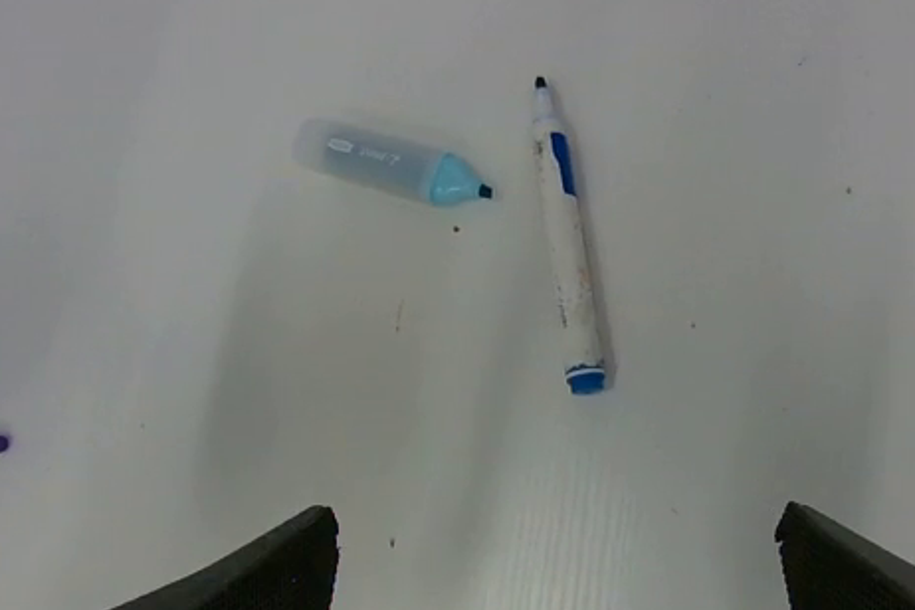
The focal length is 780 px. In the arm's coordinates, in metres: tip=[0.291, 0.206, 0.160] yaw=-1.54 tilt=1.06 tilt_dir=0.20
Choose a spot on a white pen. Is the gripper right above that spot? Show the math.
White pen: at (583, 347)
Where the gripper would land: (675, 538)
Gap right in the picture ≈ -0.032 m
Gap up in the picture ≈ 0.074 m
Picture right, in the arm's axes = (cos(yaw), sin(yaw)) = (cos(-1.54), sin(-1.54)) = (0.031, -1.000)
Picture up, in the arm's axes = (-sin(yaw), cos(yaw)) = (1.000, 0.031)
Move = gap right × picture right + gap up × picture up = -0.032 × (0.031, -1.000) + 0.074 × (1.000, 0.031) = (0.073, 0.034) m
Target = tip + move = (0.291, 0.206) + (0.073, 0.034) = (0.364, 0.240) m
Length of the move = √(0.073² + 0.034²) = 0.081 m
Lined up (within 0.02 m)? 0.081 ≥ 0.02, so no
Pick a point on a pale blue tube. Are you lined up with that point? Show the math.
Pale blue tube: at (391, 163)
Where the gripper would land: (675, 538)
Gap right in the picture ≈ -0.117 m
Gap up in the picture ≈ 0.163 m
Picture right, in the arm's axes = (cos(yaw), sin(yaw)) = (cos(-1.54), sin(-1.54)) = (0.031, -1.000)
Picture up, in the arm's axes = (-sin(yaw), cos(yaw)) = (1.000, 0.031)
Move = gap right × picture right + gap up × picture up = -0.117 × (0.031, -1.000) + 0.163 × (1.000, 0.031) = (0.159, 0.122) m
Target = tip + move = (0.291, 0.206) + (0.159, 0.122) = (0.450, 0.328) m
Length of the move = √(0.159² + 0.122²) = 0.200 m
Lined up (within 0.02 m)? 0.200 ≥ 0.02, so no
